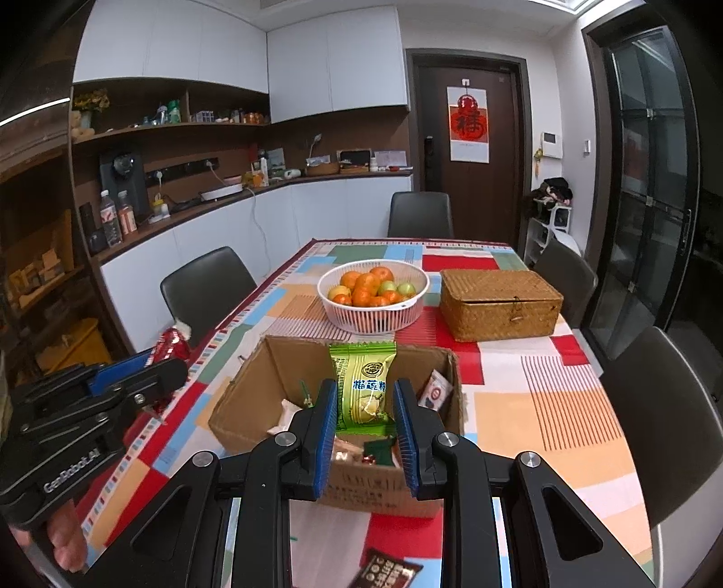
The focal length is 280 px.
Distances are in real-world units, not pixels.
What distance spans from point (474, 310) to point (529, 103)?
2108 mm

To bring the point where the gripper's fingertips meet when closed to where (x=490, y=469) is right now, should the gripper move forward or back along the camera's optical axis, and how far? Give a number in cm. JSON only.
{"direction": "back", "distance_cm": 6.6}

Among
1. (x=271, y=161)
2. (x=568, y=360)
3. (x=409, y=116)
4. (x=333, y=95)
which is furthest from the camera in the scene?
(x=271, y=161)

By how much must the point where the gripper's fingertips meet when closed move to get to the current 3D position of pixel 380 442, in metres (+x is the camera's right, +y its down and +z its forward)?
(0.018, 0.130, 0.201)

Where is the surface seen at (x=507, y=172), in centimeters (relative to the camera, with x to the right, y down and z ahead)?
(118.3, -116.4, 189.9)

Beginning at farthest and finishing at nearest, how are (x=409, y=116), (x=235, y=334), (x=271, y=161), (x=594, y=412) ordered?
(x=271, y=161) → (x=409, y=116) → (x=235, y=334) → (x=594, y=412)

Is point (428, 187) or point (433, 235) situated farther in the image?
point (428, 187)

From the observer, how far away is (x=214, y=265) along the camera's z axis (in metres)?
0.892

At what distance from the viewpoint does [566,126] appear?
4.361 feet

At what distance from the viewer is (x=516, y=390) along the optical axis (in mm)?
403

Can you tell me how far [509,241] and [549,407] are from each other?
7.352 feet

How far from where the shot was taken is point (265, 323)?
0.635 metres

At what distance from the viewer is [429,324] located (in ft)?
1.937

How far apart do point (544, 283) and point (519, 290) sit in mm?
93

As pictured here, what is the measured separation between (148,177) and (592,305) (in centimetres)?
287.7

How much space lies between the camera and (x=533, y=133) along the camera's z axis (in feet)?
5.001

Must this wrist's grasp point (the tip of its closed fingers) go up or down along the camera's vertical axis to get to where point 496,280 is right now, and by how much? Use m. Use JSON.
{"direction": "up", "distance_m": 0.106}

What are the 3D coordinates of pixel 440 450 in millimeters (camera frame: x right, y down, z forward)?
(22, 40, 72)

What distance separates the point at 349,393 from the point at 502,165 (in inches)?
96.51

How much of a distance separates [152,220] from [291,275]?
899 mm

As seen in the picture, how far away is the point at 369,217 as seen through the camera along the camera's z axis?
1.903m

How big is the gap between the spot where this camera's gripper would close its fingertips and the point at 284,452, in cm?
6.5

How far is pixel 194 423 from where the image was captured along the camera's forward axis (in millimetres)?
379

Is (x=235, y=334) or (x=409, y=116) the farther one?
(x=409, y=116)

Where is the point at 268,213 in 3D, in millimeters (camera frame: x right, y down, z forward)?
(-618, -629, 1623)

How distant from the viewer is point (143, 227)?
89.6 cm

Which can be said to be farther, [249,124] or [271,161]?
[271,161]
